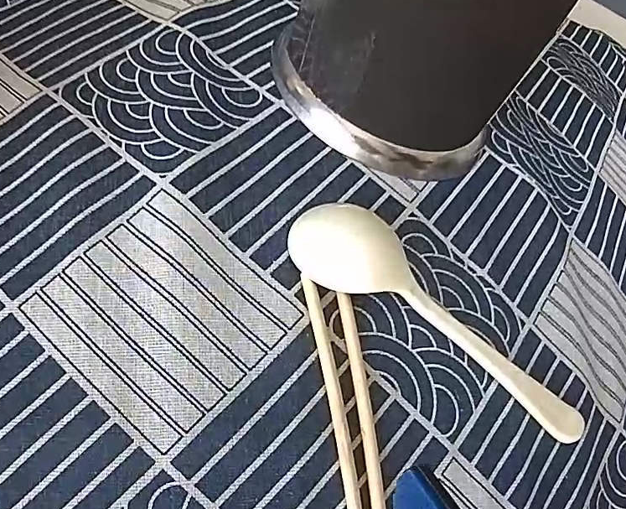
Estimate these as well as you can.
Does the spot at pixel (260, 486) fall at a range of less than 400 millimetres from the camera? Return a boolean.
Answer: true
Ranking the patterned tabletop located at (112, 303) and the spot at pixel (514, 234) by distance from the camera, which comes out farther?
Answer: That would be the spot at pixel (514, 234).
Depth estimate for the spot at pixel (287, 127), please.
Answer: Its depth is about 227 millimetres.
